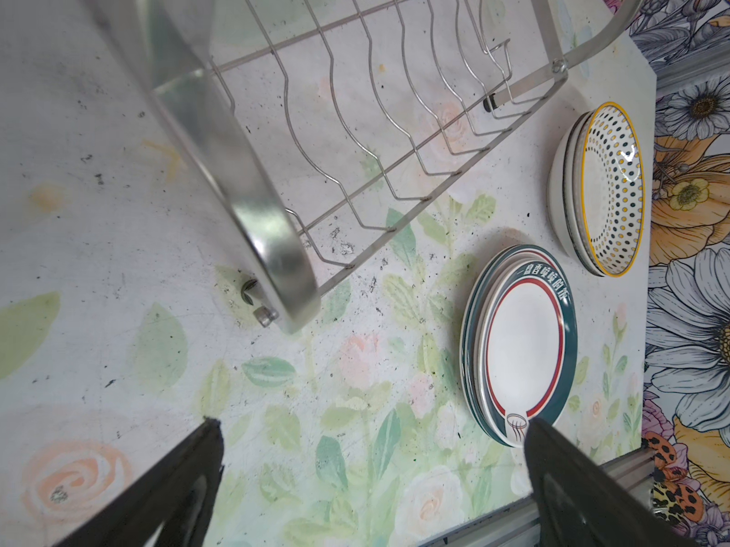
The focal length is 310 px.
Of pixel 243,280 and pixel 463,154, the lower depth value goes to pixel 243,280.
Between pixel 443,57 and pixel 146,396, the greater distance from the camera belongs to pixel 443,57.
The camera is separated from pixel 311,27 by 0.225 m.
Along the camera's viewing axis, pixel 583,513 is 0.070 m out.
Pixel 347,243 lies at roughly 0.244 m from the camera.
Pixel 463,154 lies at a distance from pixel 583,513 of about 0.299 m.
